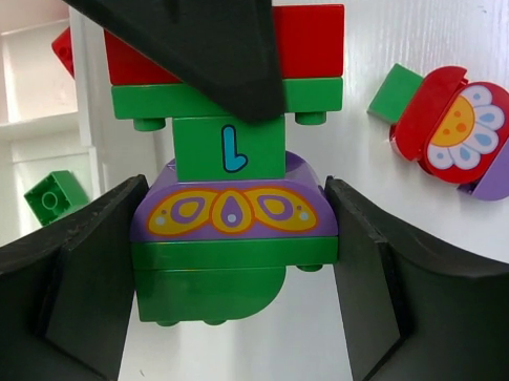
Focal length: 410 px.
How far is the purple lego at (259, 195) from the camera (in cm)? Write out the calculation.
Real size ≈ 5.3 cm
Endpoints: (142, 200), (323, 193)
Size in the image = √((323 - 142)² + (200 - 193)²) = 181 px
Depth = focal length × real size / size in the image = 410 × 5.3 / 181 = 12.0 cm
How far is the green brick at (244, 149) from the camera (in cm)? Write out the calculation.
Real size ≈ 3.1 cm
Endpoints: (174, 149), (284, 149)
Size in the image = 284 - 174 = 110 px
Depth = focal length × real size / size in the image = 410 × 3.1 / 110 = 11.6 cm
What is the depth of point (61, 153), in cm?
32.6
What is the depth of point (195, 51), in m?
0.10
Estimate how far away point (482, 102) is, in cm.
23.8
